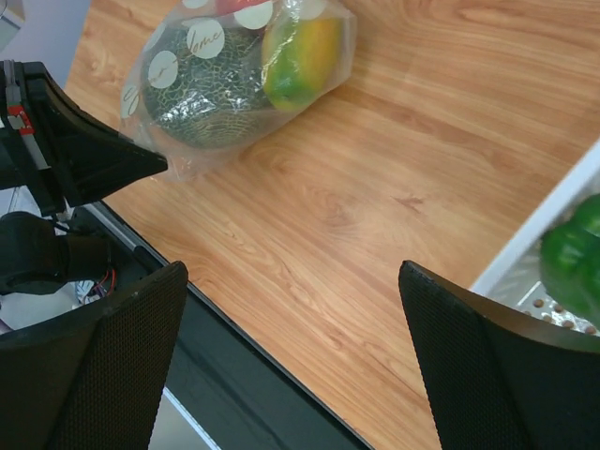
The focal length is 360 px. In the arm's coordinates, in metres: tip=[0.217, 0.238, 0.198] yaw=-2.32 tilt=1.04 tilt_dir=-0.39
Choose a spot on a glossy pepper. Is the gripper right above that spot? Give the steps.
Glossy pepper: pixel (572, 253)
Where the gripper would land: (405, 261)
Error right in the picture ≈ 0.104 m
Error up in the picture ≈ 0.007 m
Picture right, in the arm's axes = (cos(yaw), sin(yaw)) = (cos(-2.32), sin(-2.32)) = (-0.681, -0.732)
Picture up, in the arm's axes = (-sin(yaw), cos(yaw)) = (0.732, -0.681)
Move = error right × picture right + error up × picture up = 0.104 × (-0.681, -0.732) + 0.007 × (0.732, -0.681) = (-0.066, -0.081) m
Target = tip + move = (0.217, 0.238) + (-0.066, -0.081) = (0.151, 0.157) m
Length of the move = √((-0.066)² + (-0.081)²) = 0.104 m
Lined up (within 0.02 m)? 0.104 ≥ 0.02, so no
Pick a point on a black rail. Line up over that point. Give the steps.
Black rail: pixel (234, 375)
Where the gripper would land: (405, 261)
Error right in the picture ≈ -0.184 m
Error up in the picture ≈ -0.126 m
Picture right, in the arm's axes = (cos(yaw), sin(yaw)) = (cos(-2.32), sin(-2.32)) = (-0.681, -0.732)
Picture up, in the arm's axes = (-sin(yaw), cos(yaw)) = (0.732, -0.681)
Move = error right × picture right + error up × picture up = -0.184 × (-0.681, -0.732) + (-0.126) × (0.732, -0.681) = (0.033, 0.220) m
Target = tip + move = (0.217, 0.238) + (0.033, 0.220) = (0.250, 0.458) m
Length of the move = √(0.033² + 0.220²) = 0.222 m
Lined up to begin with (within 0.02 m)? 0.222 ≥ 0.02, so no
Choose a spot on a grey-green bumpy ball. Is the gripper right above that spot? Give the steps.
Grey-green bumpy ball: pixel (202, 89)
Where the gripper would land: (405, 261)
Error right in the picture ≈ -0.117 m
Error up in the picture ≈ 0.129 m
Picture right, in the arm's axes = (cos(yaw), sin(yaw)) = (cos(-2.32), sin(-2.32)) = (-0.681, -0.732)
Picture up, in the arm's axes = (-sin(yaw), cos(yaw)) = (0.732, -0.681)
Move = error right × picture right + error up × picture up = -0.117 × (-0.681, -0.732) + 0.129 × (0.732, -0.681) = (0.174, -0.002) m
Target = tip + move = (0.217, 0.238) + (0.174, -0.002) = (0.391, 0.236) m
Length of the move = √(0.174² + (-0.002)²) = 0.174 m
Lined up (within 0.02 m)? 0.174 ≥ 0.02, so no
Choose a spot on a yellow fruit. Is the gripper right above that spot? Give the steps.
Yellow fruit: pixel (300, 56)
Where the gripper would land: (405, 261)
Error right in the picture ≈ -0.051 m
Error up in the picture ≈ 0.152 m
Picture right, in the arm's axes = (cos(yaw), sin(yaw)) = (cos(-2.32), sin(-2.32)) = (-0.681, -0.732)
Picture up, in the arm's axes = (-sin(yaw), cos(yaw)) = (0.732, -0.681)
Move = error right × picture right + error up × picture up = -0.051 × (-0.681, -0.732) + 0.152 × (0.732, -0.681) = (0.146, -0.066) m
Target = tip + move = (0.217, 0.238) + (0.146, -0.066) = (0.363, 0.172) m
Length of the move = √(0.146² + (-0.066)²) = 0.160 m
Lined up (within 0.02 m)? 0.160 ≥ 0.02, so no
